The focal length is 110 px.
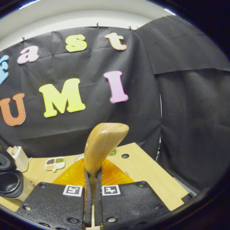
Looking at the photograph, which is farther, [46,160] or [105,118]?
[105,118]

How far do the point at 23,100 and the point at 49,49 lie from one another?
0.609m

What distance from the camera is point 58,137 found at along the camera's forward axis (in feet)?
2.477

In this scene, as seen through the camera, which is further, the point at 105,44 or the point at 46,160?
the point at 105,44

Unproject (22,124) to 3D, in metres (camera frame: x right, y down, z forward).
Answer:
(-0.789, 0.093, 0.620)

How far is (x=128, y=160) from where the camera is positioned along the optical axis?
2.002 ft

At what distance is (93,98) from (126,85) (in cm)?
33.6

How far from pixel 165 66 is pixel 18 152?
1.473 m

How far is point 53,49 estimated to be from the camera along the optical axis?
64.2 cm

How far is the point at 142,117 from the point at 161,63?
0.649 m

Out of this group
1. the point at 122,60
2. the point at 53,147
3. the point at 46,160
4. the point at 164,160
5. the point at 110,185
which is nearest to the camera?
the point at 110,185

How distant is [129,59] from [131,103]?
498 millimetres

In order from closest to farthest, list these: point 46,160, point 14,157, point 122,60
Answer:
1. point 14,157
2. point 46,160
3. point 122,60

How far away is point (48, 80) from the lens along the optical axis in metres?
0.688

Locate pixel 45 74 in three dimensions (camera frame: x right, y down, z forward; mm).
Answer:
(-567, -414, 668)

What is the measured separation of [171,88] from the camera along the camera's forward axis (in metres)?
0.833

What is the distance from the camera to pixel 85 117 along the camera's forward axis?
2.704 ft

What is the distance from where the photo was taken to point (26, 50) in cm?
51.3

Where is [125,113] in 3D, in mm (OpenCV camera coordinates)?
(102, -15, 936)

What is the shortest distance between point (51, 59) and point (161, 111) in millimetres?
1223

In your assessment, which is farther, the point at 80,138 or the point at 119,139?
the point at 80,138

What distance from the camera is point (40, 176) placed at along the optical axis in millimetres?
413

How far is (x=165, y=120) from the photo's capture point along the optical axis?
0.986 meters
